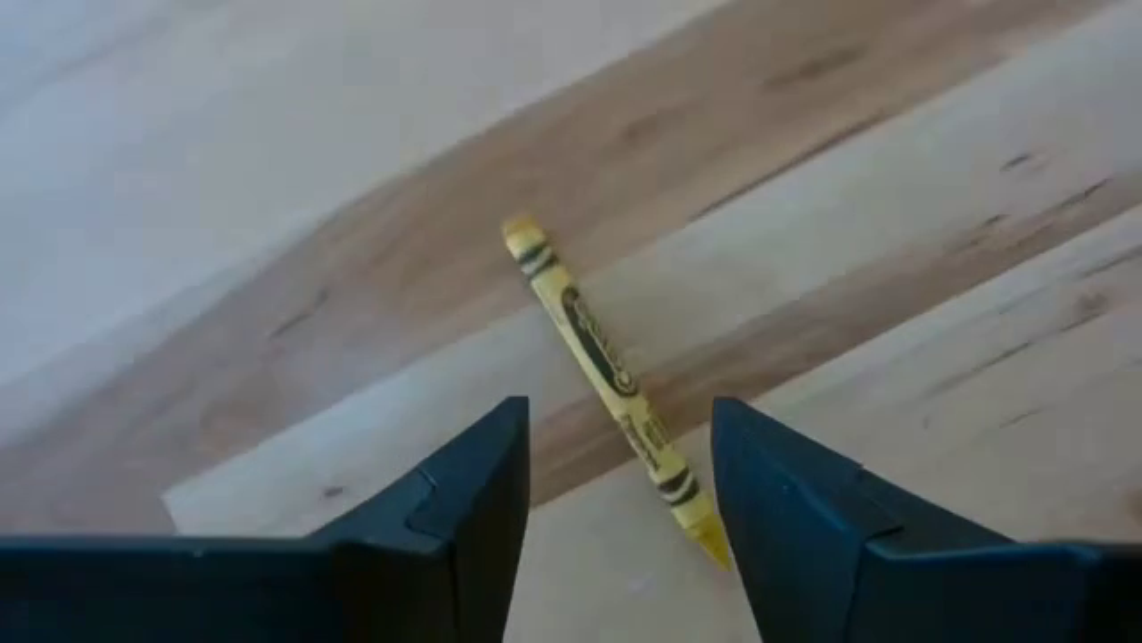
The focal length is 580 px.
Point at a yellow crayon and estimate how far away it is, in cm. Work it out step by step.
Pixel: (554, 284)
Edge pixels: (512, 220), (728, 565)
Apparent size = sqrt((728 - 512)^2 + (565 - 220)^2) = 407 px
True size ≈ 9.5 cm
Depth = focal length * true size / apparent size = 580 * 9.5 / 407 = 13.5 cm
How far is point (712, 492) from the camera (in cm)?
13.5
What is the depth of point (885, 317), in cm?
13.5
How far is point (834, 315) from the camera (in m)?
0.14
